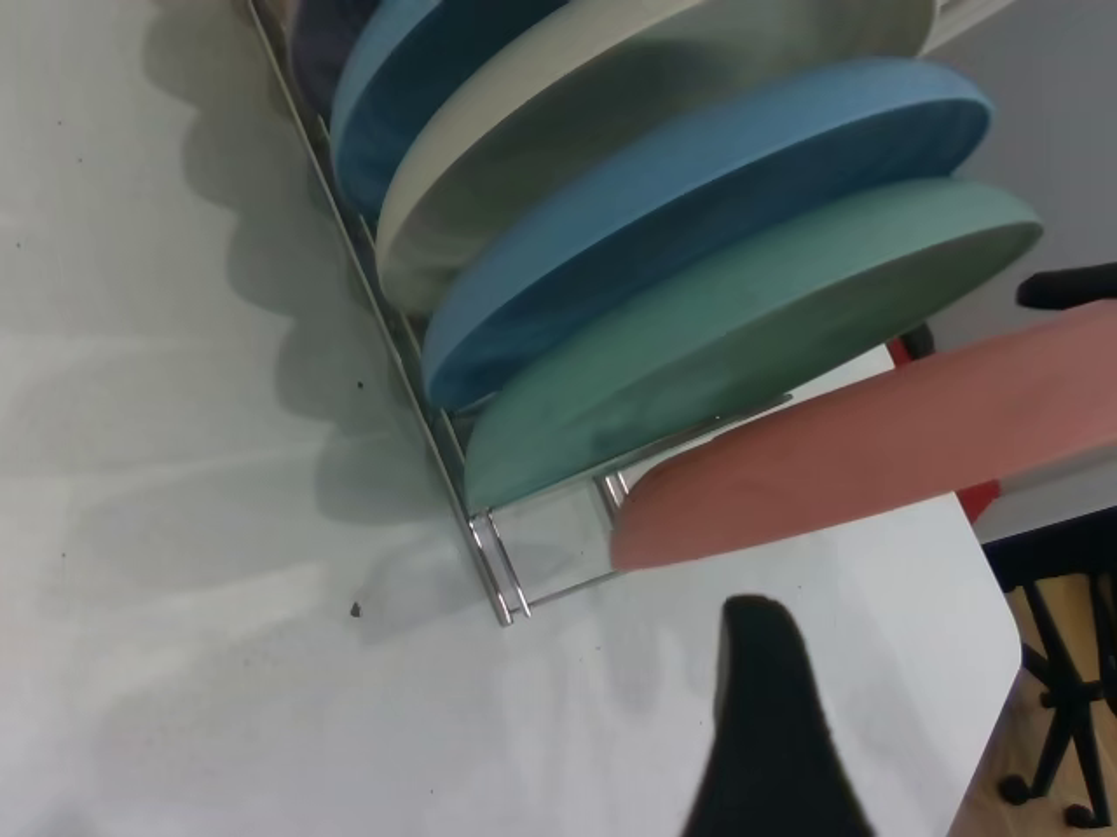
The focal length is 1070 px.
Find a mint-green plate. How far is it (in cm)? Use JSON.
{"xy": [800, 297], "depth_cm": 24.7}
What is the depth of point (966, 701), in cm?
62.2
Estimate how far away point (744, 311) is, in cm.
24.7
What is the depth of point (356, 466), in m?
0.342
